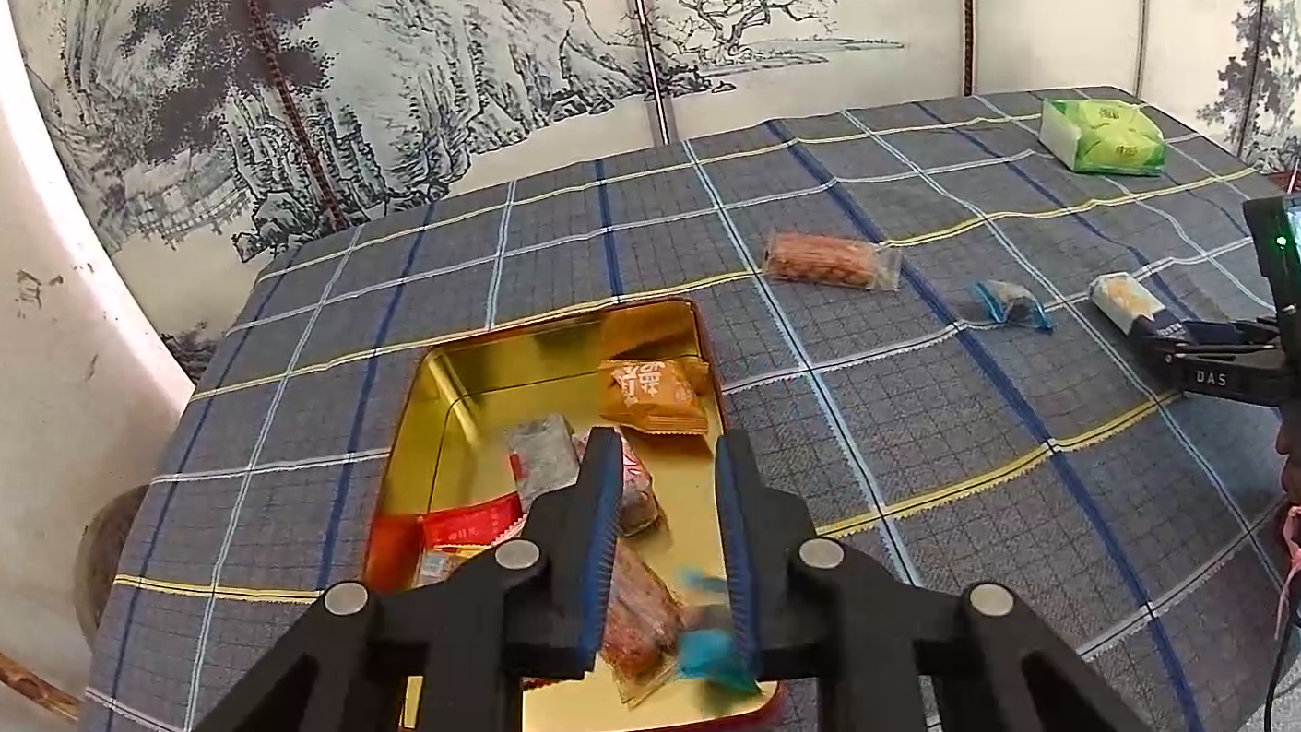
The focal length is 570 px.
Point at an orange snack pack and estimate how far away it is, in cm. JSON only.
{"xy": [650, 397], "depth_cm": 30.4}
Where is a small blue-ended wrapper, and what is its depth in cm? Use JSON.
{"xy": [1008, 301], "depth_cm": 32.8}
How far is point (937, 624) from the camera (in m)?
0.060
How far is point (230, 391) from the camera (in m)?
0.424
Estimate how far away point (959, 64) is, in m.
0.761
